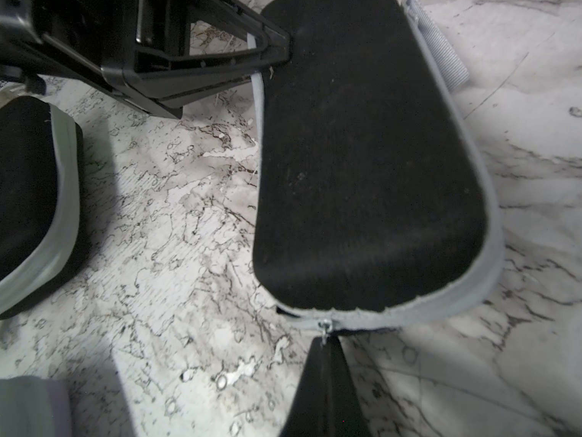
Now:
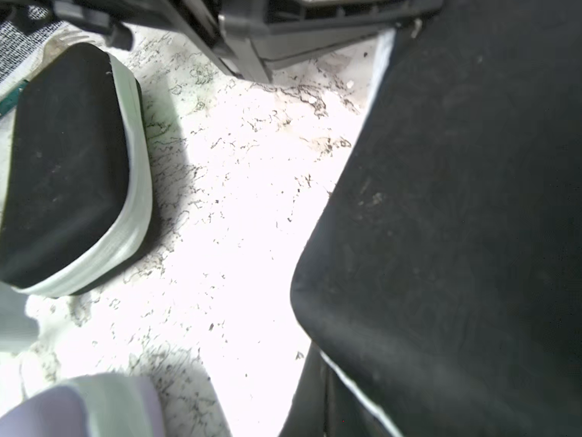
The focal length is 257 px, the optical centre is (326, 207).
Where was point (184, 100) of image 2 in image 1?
[120, 140]
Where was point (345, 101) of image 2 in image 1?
[245, 135]
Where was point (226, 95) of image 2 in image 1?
[155, 135]
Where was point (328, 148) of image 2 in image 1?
[229, 173]
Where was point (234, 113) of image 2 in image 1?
[160, 149]
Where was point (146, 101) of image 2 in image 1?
[87, 143]
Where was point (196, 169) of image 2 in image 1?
[124, 198]
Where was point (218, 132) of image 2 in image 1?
[145, 166]
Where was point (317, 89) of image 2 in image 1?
[226, 126]
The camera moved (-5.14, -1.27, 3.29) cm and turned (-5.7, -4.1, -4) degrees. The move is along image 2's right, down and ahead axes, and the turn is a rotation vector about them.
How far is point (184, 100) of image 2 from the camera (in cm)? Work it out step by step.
Match in image 1: (120, 140)
Lens distortion: small, but non-square pixels can throw off triangulation
Depth ≈ 20.5 cm
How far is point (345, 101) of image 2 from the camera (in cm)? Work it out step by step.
Match in image 1: (245, 135)
Lens distortion: small, but non-square pixels can throw off triangulation
Depth ≈ 14.8 cm
